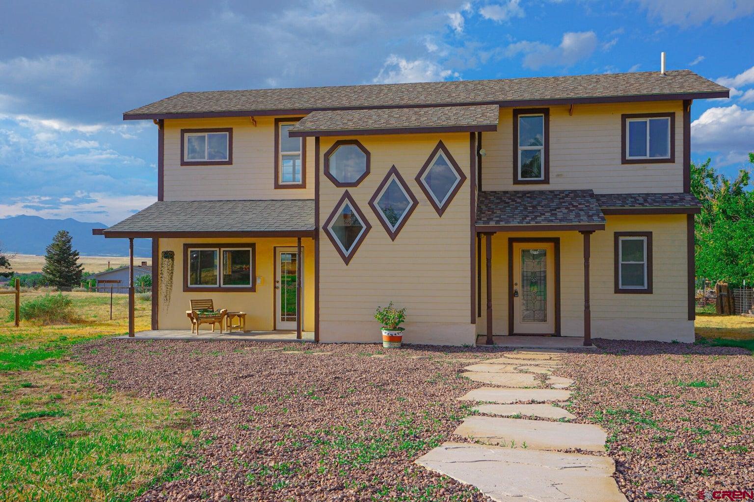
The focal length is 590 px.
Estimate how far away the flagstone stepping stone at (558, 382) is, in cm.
799.6
